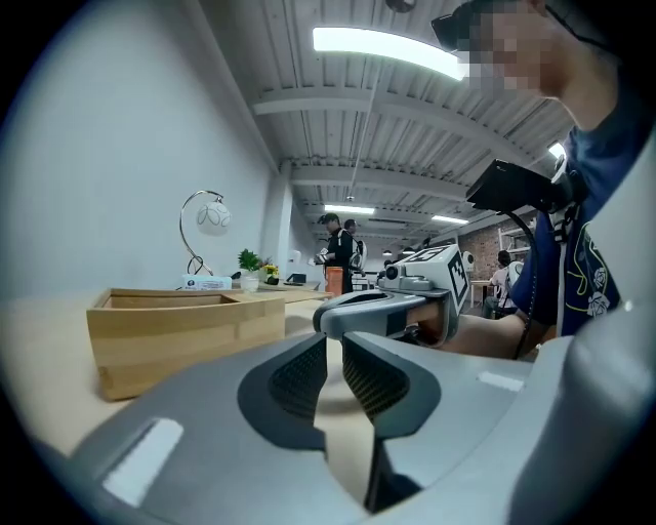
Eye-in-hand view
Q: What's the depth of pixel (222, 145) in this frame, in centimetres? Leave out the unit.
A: 116.2
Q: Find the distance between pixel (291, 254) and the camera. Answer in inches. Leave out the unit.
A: 137.7
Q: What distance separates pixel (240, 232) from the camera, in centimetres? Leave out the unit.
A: 177.7
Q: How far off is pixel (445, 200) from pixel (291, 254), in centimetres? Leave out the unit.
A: 413.8
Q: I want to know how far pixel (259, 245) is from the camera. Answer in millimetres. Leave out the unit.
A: 2359
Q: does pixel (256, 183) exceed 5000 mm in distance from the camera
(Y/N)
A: N
